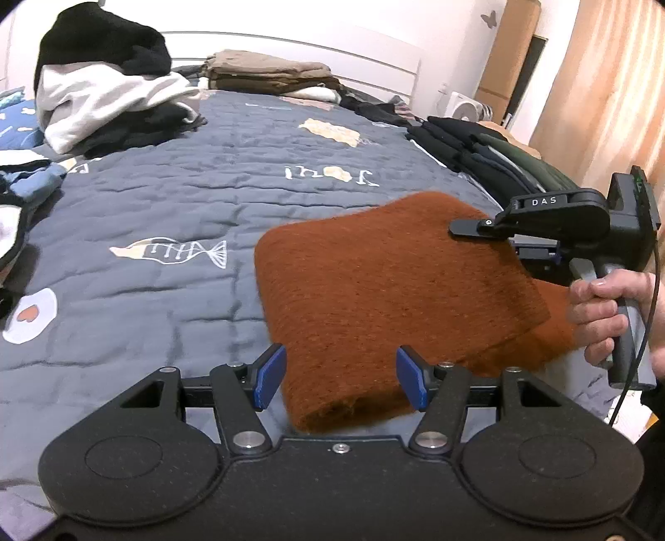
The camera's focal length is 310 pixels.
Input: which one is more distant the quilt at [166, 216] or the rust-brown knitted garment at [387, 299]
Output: quilt
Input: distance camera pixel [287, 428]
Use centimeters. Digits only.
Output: 19.6
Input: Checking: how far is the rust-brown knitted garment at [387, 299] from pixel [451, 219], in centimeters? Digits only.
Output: 11.3
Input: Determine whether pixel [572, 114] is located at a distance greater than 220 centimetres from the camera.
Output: no
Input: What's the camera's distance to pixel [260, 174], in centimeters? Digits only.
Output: 50.8
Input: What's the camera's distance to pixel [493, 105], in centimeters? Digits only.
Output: 171.8
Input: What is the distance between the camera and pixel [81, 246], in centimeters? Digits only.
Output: 26.0
